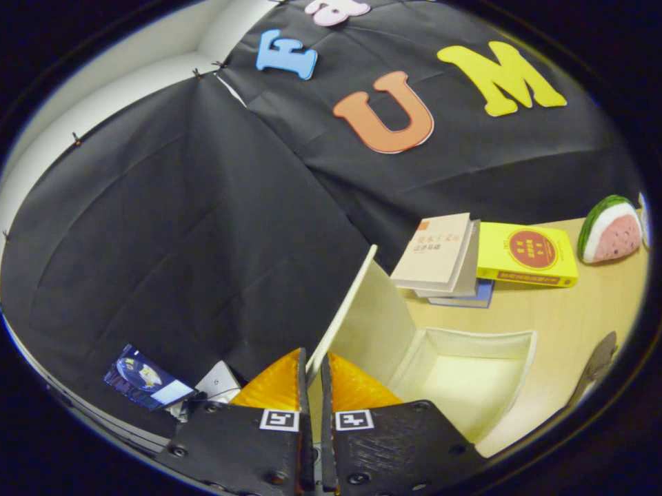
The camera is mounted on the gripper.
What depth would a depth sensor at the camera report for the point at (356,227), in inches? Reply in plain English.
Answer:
Approximately 41.1 inches.
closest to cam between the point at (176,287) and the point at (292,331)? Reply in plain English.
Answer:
The point at (176,287) is the nearer one.
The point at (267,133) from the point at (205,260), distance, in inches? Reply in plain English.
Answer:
I'd say 27.1 inches.
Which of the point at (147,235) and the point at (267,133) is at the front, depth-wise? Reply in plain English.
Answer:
The point at (147,235) is the nearer one.
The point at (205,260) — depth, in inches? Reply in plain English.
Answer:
I'd estimate 29.1 inches.
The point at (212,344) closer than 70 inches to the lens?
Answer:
Yes.
